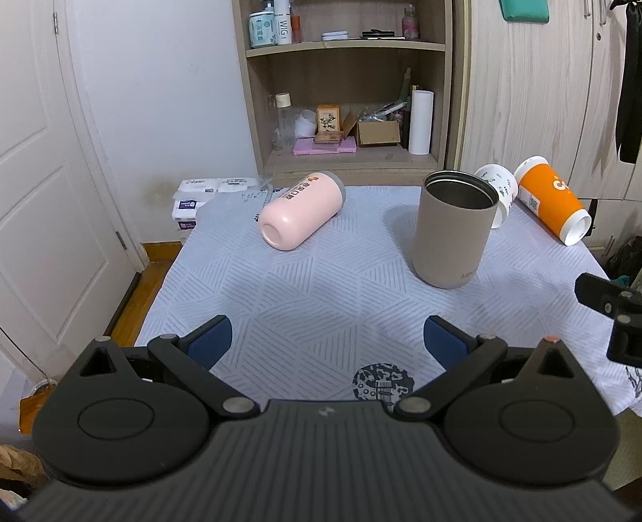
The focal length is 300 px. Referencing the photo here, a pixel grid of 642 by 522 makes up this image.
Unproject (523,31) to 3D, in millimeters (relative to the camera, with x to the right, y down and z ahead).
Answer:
(445, -495, 390)

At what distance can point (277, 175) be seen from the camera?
2.422 feet

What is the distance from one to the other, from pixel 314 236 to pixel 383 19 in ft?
2.513

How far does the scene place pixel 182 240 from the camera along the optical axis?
1.005 meters

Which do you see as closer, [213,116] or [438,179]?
[438,179]

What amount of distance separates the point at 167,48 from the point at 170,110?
0.252 m

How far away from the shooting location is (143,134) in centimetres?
99.9

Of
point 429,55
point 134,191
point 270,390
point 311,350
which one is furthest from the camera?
point 134,191

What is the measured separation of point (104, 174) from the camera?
106.1cm

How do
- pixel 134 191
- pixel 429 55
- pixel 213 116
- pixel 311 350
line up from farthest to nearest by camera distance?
pixel 134 191 > pixel 213 116 > pixel 429 55 > pixel 311 350

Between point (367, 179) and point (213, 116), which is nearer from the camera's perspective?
point (367, 179)

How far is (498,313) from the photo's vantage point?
26.1cm

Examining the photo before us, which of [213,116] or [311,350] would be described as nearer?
[311,350]

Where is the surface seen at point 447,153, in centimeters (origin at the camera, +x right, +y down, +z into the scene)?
(32.2, -27.1, 67.9)

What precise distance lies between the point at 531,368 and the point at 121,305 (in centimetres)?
155.1

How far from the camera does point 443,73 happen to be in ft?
1.834

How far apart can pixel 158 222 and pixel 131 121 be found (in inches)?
20.13

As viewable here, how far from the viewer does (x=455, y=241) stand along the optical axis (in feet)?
0.816

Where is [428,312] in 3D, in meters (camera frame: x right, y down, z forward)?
(0.103, 0.050, 0.274)

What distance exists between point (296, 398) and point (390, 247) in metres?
0.207

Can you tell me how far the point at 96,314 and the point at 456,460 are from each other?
4.729ft

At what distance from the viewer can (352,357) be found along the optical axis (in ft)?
0.805

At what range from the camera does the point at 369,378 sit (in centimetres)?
22.8
